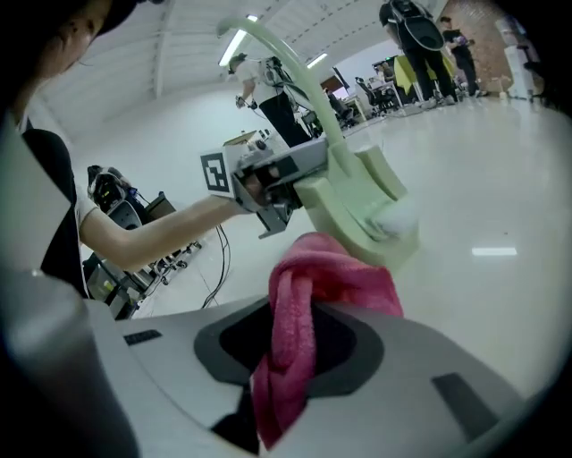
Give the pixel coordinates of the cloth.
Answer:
(312,295)

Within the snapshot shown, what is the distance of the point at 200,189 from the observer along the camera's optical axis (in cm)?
210.5

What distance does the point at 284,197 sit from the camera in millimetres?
186

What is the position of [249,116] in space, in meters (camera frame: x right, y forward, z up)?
(-1.002, 2.727, 2.806)

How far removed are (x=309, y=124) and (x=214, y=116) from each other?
3.059m

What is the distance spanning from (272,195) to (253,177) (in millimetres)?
35

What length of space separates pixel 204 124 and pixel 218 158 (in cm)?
323.1

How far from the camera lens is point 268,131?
2858 mm

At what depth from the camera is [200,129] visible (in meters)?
2.017

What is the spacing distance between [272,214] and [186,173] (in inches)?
104.85

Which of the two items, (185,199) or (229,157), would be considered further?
(185,199)

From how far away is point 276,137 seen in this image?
287.7 centimetres

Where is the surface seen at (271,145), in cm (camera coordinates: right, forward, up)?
(-46.0, 300.9, 206.5)

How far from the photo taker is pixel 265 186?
16.6 cm

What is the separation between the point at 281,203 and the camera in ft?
0.598

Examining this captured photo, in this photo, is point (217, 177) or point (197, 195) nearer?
point (217, 177)

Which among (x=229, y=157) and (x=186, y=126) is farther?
(x=186, y=126)

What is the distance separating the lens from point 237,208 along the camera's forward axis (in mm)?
182
